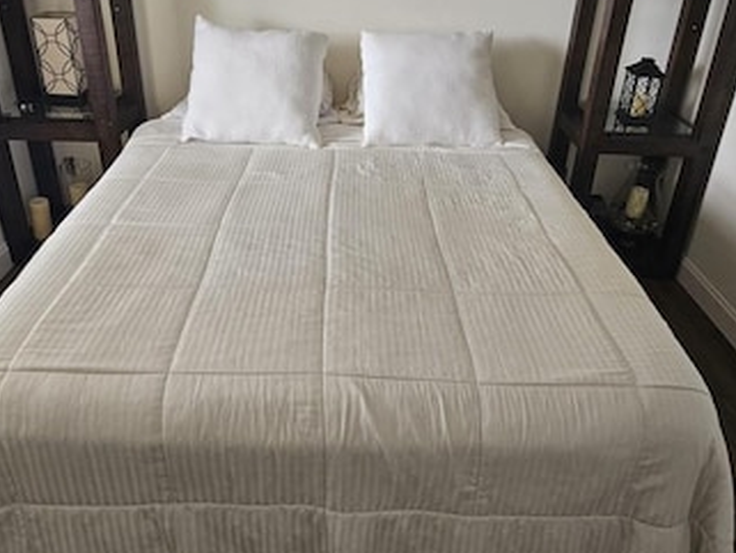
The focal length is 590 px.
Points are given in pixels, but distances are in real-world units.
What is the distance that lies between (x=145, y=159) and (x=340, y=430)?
4.51 feet

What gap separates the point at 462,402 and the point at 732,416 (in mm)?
1403

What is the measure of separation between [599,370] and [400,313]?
444 millimetres

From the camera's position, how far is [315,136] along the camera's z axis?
2.27m

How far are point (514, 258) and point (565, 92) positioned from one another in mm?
1364

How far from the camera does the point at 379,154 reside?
221 centimetres

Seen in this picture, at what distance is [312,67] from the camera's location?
90.9 inches

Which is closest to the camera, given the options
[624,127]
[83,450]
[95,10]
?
[83,450]

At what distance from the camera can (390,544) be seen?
52.6 inches

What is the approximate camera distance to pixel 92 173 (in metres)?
2.84

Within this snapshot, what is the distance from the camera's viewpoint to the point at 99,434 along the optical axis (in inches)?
47.4

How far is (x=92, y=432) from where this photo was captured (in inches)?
47.3

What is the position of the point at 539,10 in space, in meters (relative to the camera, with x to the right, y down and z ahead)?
(0.77, -1.20, 2.52)

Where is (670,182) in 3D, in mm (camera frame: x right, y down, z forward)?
(1471, -477, 2862)

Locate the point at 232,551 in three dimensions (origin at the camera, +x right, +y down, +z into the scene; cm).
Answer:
(-28, 56, 135)

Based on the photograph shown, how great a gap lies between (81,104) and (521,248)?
2.00m

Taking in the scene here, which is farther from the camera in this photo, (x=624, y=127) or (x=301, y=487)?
(x=624, y=127)

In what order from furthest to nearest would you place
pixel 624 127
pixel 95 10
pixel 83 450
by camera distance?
1. pixel 624 127
2. pixel 95 10
3. pixel 83 450

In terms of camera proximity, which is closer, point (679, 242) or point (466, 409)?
point (466, 409)

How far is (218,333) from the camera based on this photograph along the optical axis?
4.39 feet

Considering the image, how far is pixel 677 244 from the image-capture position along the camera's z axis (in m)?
2.74

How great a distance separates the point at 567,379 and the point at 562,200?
85 cm
